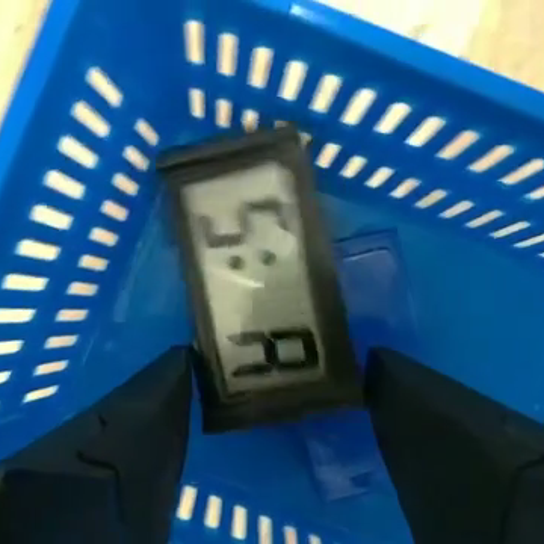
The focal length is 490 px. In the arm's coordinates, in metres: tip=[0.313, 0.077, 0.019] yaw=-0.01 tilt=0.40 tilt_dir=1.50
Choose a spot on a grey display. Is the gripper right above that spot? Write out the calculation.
Grey display: pixel (257, 287)
Going straight down, the gripper lands at: (277, 361)
Offset right in the picture ≈ -0.005 m
Offset up in the picture ≈ 0.017 m
Picture right, in the arm's axes = (cos(yaw), sin(yaw)) = (cos(-0.01), sin(-0.01)) = (1.000, -0.010)
Picture up, in the arm's axes = (-sin(yaw), cos(yaw)) = (0.010, 1.000)
Move = offset right × picture right + offset up × picture up = -0.005 × (1.000, -0.010) + 0.017 × (0.010, 1.000) = (-0.005, 0.017) m
Goal = tip + move = (0.313, 0.077) + (-0.005, 0.017) = (0.308, 0.094) m
Length of the move = √((-0.005)² + 0.017²) = 0.018 m
Lined up (within 0.02 m)? 0.018 < 0.02, so yes
